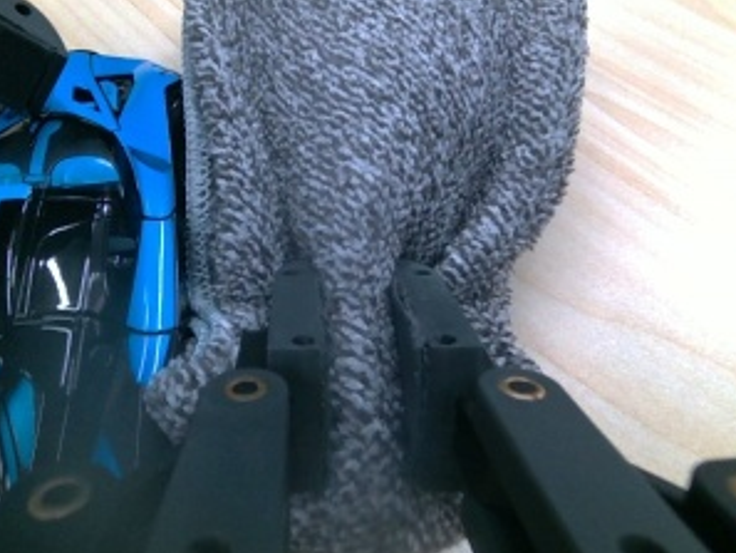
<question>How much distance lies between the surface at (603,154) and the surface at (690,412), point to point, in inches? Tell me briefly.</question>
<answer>The Euclidean distance from the surface at (603,154) to the surface at (690,412) measures 2.8 inches.</answer>
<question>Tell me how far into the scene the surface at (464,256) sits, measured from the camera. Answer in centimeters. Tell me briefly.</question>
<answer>The surface at (464,256) appears at a camera distance of 9.4 centimeters.</answer>
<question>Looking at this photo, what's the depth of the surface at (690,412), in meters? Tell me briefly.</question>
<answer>The range from the camera to the surface at (690,412) is 0.125 meters.</answer>
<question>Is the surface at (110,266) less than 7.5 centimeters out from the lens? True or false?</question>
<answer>false</answer>
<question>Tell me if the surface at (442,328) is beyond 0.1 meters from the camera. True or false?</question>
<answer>false</answer>
